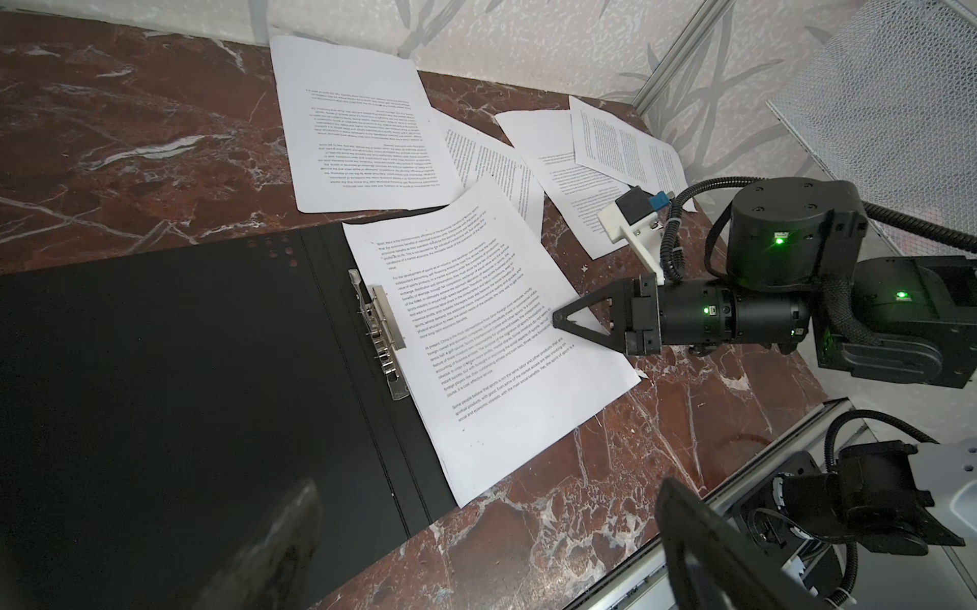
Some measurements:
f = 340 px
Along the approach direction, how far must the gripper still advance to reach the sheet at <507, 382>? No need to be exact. 10 in.
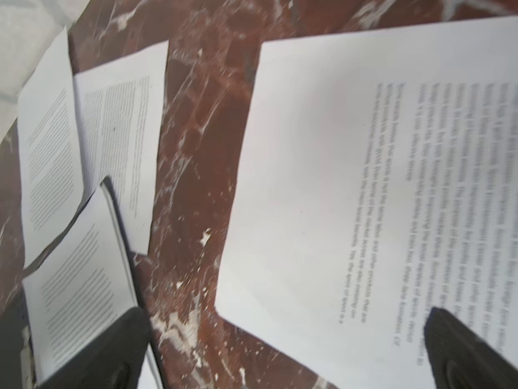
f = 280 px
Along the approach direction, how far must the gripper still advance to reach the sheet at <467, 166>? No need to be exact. 3 in.
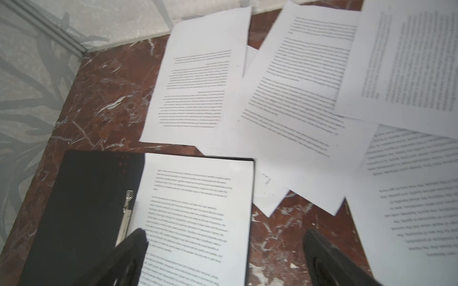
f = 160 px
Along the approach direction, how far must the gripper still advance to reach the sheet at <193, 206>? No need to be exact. 5 in.
